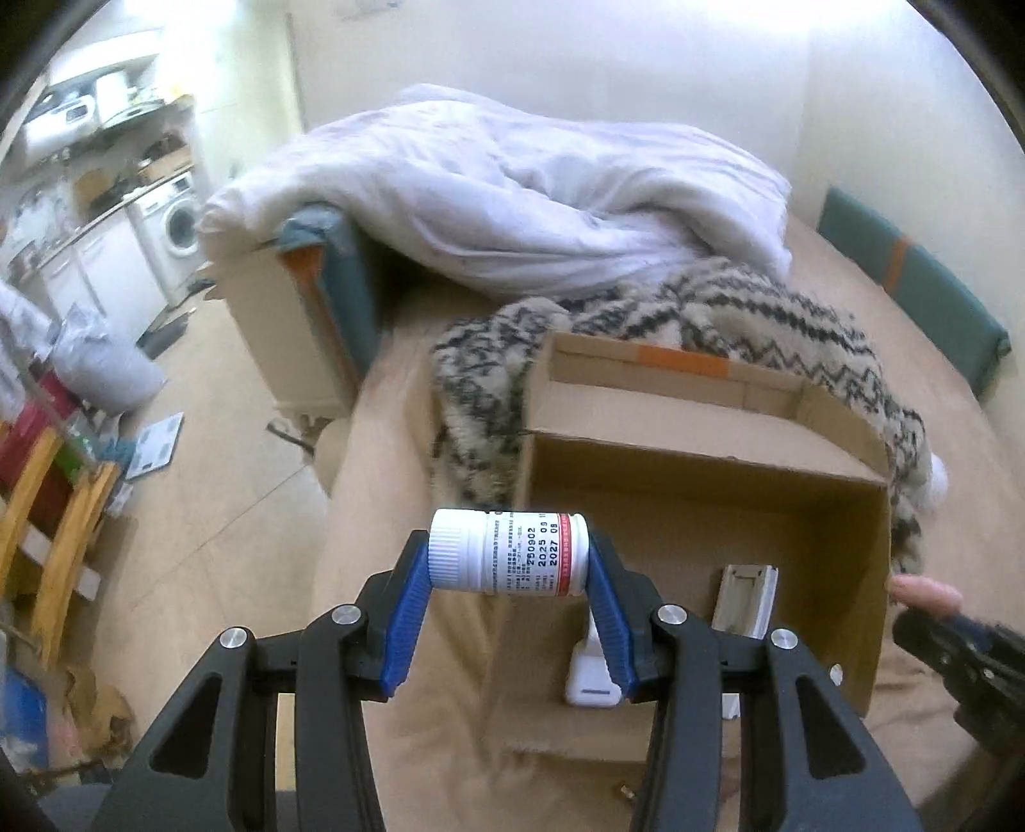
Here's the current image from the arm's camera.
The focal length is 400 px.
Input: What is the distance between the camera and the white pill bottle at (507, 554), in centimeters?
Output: 10.6 centimeters
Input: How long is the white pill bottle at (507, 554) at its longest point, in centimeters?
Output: 4.6 centimeters
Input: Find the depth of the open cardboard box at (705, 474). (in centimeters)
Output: 23.7 centimeters
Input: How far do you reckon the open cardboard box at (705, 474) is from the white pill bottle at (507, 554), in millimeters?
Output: 186 millimeters
